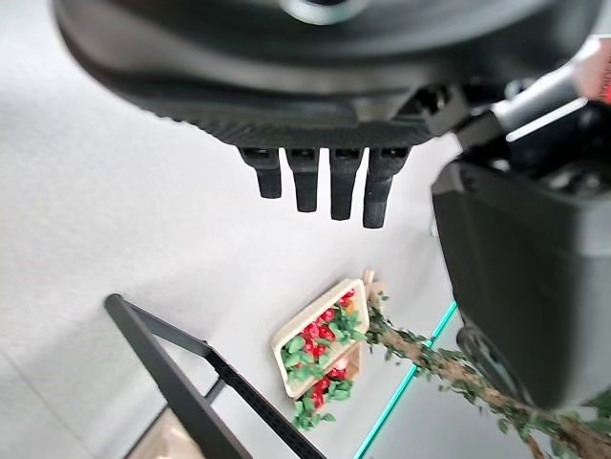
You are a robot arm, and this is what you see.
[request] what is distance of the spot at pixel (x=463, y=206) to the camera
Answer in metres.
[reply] Approximately 0.065 metres
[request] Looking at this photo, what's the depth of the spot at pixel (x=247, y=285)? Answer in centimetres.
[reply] Approximately 79.7 centimetres
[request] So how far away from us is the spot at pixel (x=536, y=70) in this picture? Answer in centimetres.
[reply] Approximately 4.8 centimetres
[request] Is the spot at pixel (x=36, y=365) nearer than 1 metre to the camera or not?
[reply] Yes
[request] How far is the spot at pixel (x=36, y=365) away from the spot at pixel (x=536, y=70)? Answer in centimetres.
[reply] Approximately 73.6 centimetres
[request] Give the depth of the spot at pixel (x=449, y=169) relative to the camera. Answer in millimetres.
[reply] Approximately 65 millimetres
